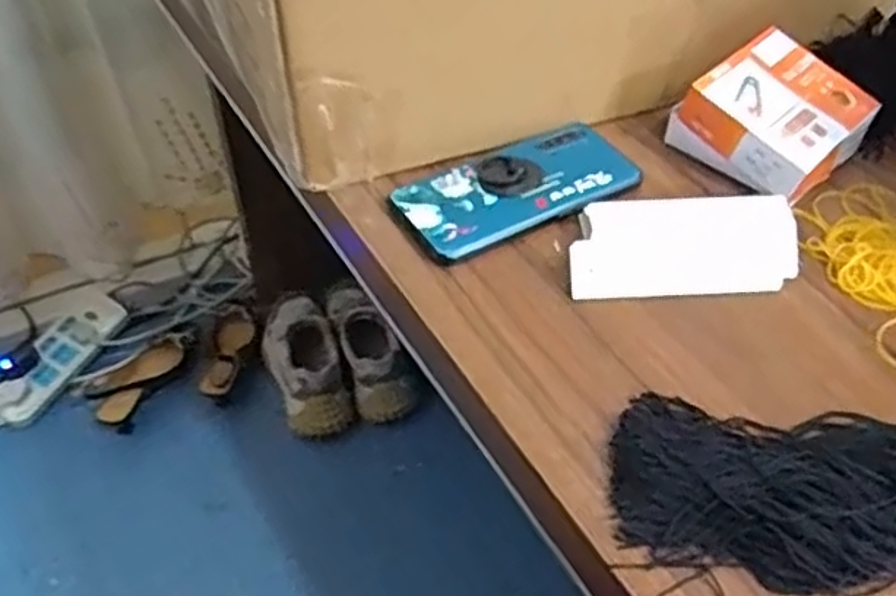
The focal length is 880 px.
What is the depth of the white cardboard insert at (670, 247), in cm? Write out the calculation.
Opposite edges: (569, 251), (798, 242)
True size across the view ≈ 14.0 cm
Apparent size = √((798 - 569)² + (251 - 242)²) = 229 px
Depth = focal length · true size / apparent size = 880 · 14.0 / 229 = 53.8 cm
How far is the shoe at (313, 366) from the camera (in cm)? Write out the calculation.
Opposite edges: (282, 298), (332, 435)
True size across the view ≈ 22.8 cm
Apparent size = √((332 - 282)² + (435 - 298)²) = 146 px
Depth = focal length · true size / apparent size = 880 · 22.8 / 146 = 137.4 cm
